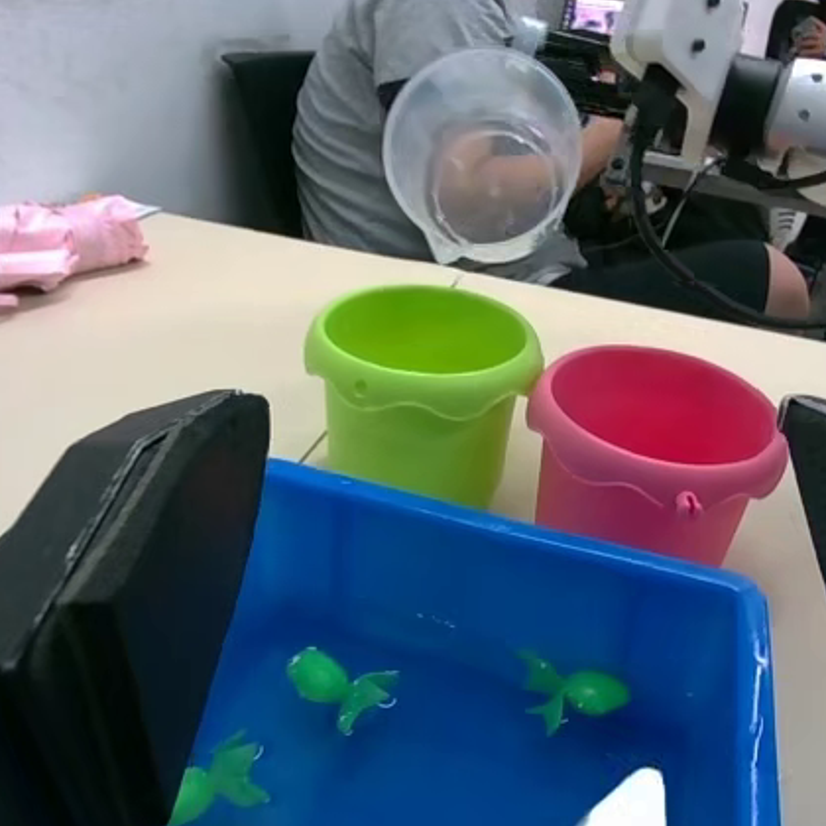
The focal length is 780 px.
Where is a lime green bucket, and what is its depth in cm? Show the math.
Location: (398, 374)
Edges: (305, 356), (513, 411)
Apparent size = √((513 − 305)² + (411 − 356)²) = 215 px
Actual size ≈ 10.9 cm
Depth = focal length × actual size / apparent size = 780 × 10.9 / 215 = 39.5 cm
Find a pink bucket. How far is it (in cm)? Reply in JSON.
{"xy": [665, 433], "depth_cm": 42.3}
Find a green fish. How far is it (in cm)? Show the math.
Location: (315, 671)
Edges: (311, 647), (372, 705)
Apparent size = √((372 − 311)² + (705 − 647)²) = 84 px
Actual size ≈ 3.2 cm
Depth = focal length × actual size / apparent size = 780 × 3.2 / 84 = 29.7 cm
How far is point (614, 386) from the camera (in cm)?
41.5
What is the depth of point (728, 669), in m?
0.259
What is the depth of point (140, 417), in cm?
8.1
